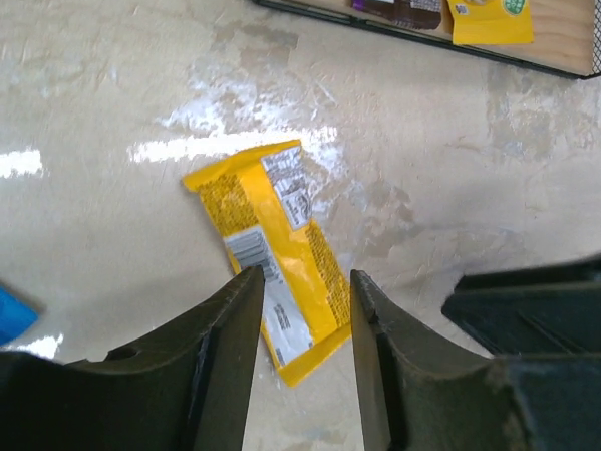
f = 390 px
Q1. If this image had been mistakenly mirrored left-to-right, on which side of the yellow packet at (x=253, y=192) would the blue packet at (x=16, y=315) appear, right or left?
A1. right

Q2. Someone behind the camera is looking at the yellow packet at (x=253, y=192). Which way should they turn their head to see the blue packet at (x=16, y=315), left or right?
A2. left

